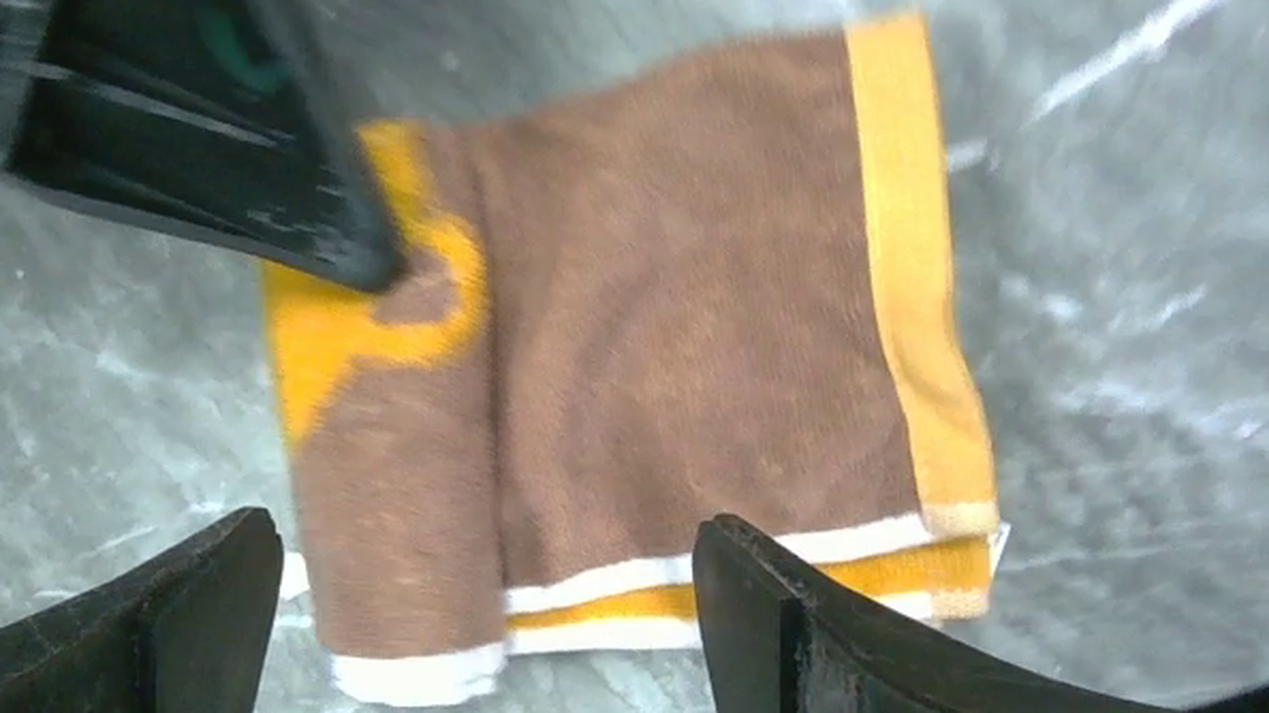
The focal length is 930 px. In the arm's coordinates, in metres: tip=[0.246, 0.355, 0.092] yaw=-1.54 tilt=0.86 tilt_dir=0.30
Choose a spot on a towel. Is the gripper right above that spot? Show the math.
Towel: at (652, 353)
Spot straight below the gripper: (590, 481)
Gap right in the image ≈ 0.015 m
Gap up in the image ≈ 0.031 m
Image right, in the arm's axes = (cos(yaw), sin(yaw)) = (cos(-1.54), sin(-1.54)) = (0.031, -1.000)
Image up, in the arm's axes = (-sin(yaw), cos(yaw)) = (1.000, 0.031)
Move = gap right · image right + gap up · image up = 0.015 · (0.031, -1.000) + 0.031 · (1.000, 0.031) = (0.031, -0.014) m
Target = tip + move = (0.246, 0.355) + (0.031, -0.014) = (0.277, 0.341) m
Length of the move = √(0.031² + (-0.014)²) = 0.034 m
Lined up (within 0.02 m)? 0.034 ≥ 0.02, so no
